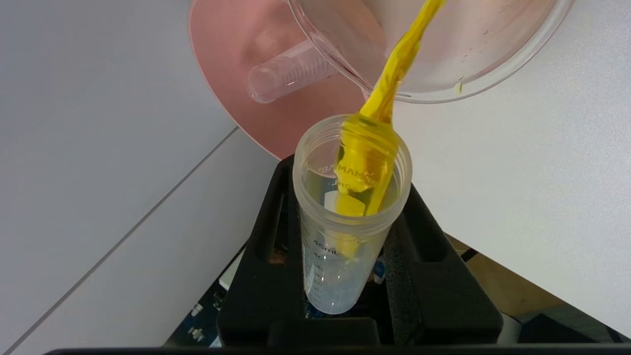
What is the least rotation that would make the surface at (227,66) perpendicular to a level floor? ~15°
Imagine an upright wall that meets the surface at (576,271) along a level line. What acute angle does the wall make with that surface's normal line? ~0°
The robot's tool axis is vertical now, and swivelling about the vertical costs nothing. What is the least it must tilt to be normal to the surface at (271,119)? ~73°
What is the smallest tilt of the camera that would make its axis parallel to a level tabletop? ~25°
